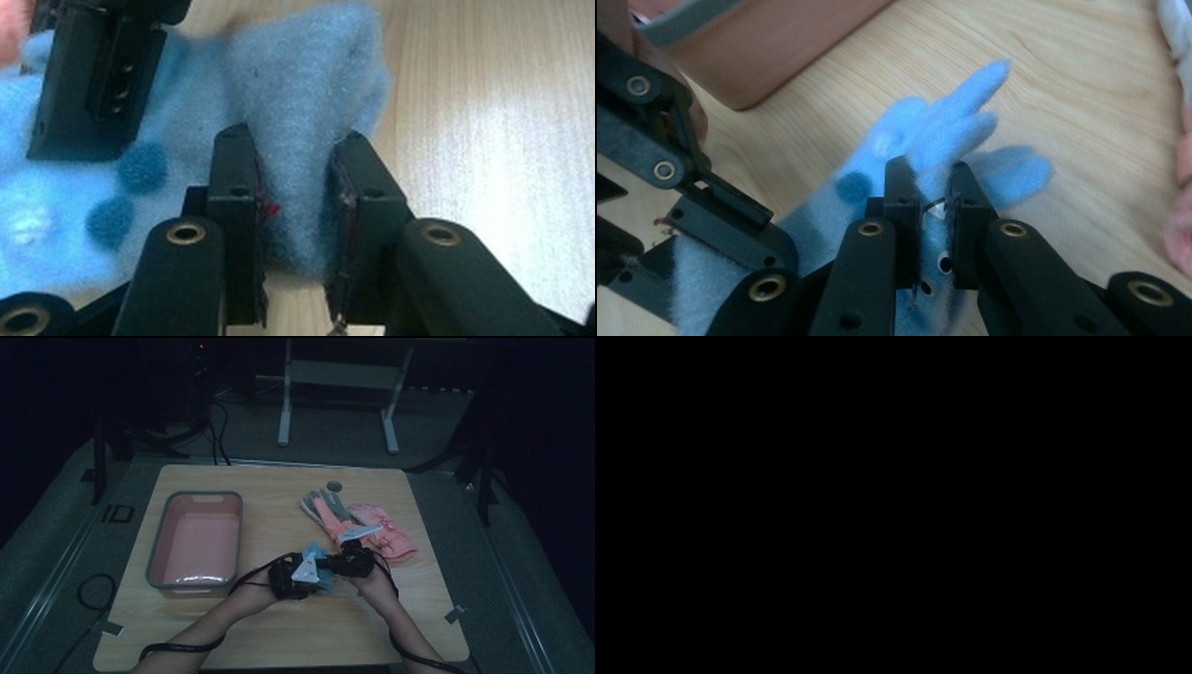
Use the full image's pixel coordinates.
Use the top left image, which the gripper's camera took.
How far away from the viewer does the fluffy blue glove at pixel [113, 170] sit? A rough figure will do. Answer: Estimated at 10cm.
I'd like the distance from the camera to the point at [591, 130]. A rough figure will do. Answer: I'd say 19cm.
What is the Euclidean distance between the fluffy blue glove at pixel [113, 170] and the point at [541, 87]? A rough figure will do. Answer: Straight line: 17cm.
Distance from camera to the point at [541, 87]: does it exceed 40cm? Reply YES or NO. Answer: NO
